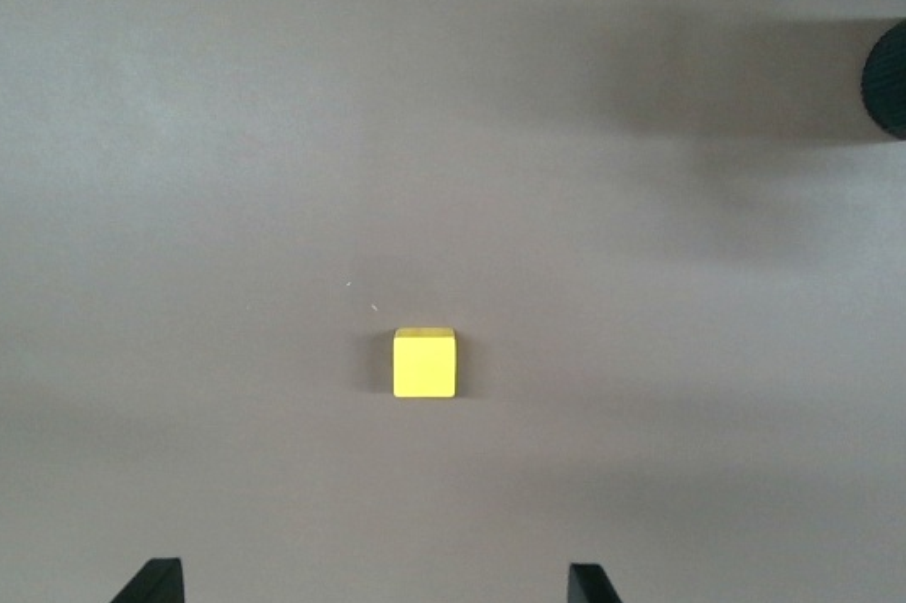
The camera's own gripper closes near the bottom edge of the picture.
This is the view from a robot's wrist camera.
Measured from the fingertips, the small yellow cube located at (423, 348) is 36 centimetres away.
